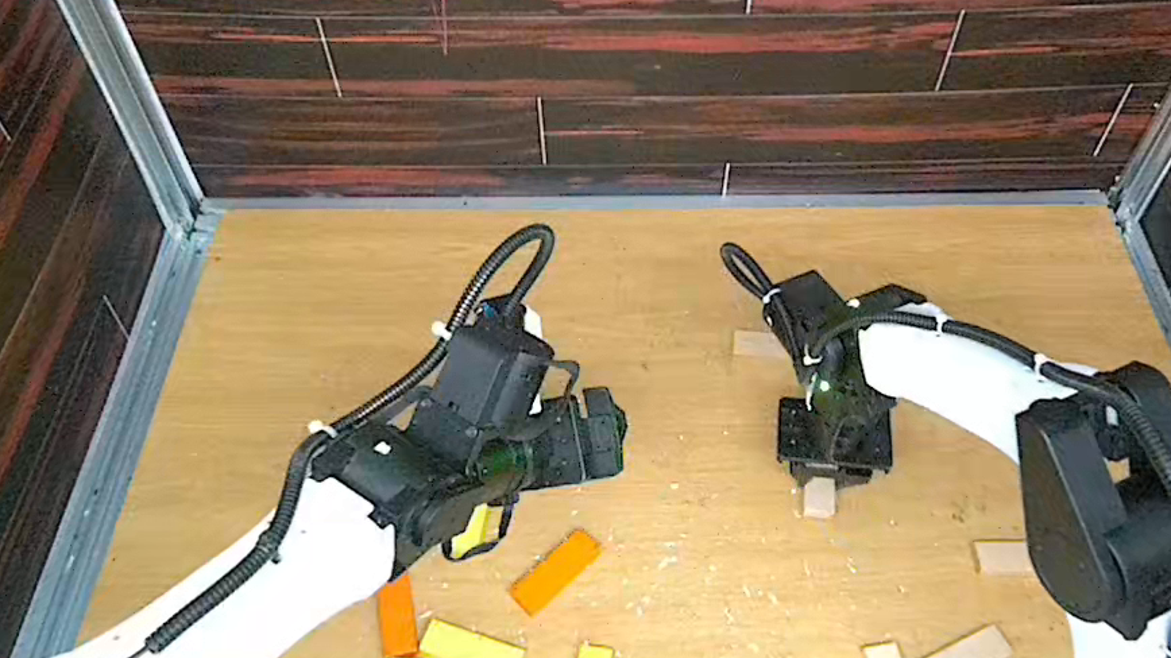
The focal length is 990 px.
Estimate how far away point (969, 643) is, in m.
0.870
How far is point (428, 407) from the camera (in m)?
0.620
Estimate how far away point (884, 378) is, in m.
0.711
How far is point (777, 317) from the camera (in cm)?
85.4
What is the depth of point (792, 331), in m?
0.828
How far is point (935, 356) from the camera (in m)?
0.661
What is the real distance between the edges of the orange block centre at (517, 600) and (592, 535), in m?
0.091
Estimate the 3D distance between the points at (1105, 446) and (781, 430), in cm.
33.5
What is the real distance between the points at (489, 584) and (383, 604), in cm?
9.6
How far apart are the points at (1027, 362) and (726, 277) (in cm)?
36.7
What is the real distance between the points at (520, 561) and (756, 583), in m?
0.221
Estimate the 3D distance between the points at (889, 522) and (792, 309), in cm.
25.9
